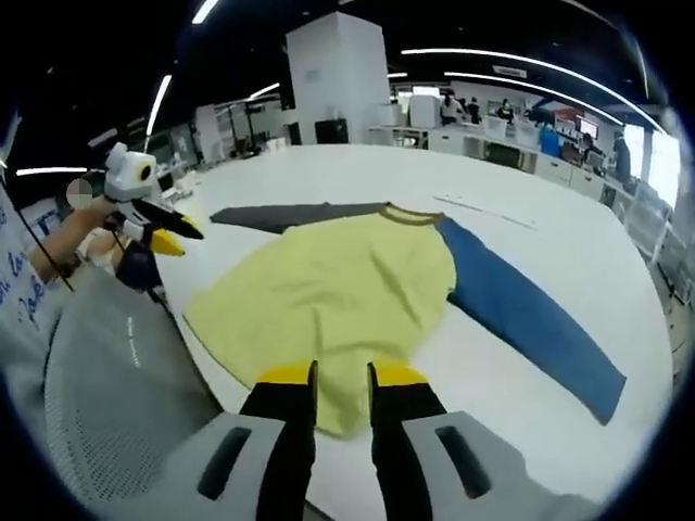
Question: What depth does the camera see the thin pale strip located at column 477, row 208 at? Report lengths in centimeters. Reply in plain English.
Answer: The estimated depth of the thin pale strip located at column 477, row 208 from the camera is 45.1 centimeters.

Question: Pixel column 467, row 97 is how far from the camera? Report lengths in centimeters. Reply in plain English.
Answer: Measured from the camera, pixel column 467, row 97 is 432.9 centimeters away.

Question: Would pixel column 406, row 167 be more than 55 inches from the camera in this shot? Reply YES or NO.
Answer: NO

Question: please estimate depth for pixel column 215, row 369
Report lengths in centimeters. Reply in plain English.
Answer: From the lens, pixel column 215, row 369 is about 21.2 centimeters away.

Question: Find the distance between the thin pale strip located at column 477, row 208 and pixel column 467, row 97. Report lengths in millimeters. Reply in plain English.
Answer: Pixel column 467, row 97 lies at a distance from the thin pale strip located at column 477, row 208 of about 6552 millimeters.

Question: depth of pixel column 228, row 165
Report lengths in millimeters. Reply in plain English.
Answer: Pixel column 228, row 165 is at a depth of 1399 millimeters.

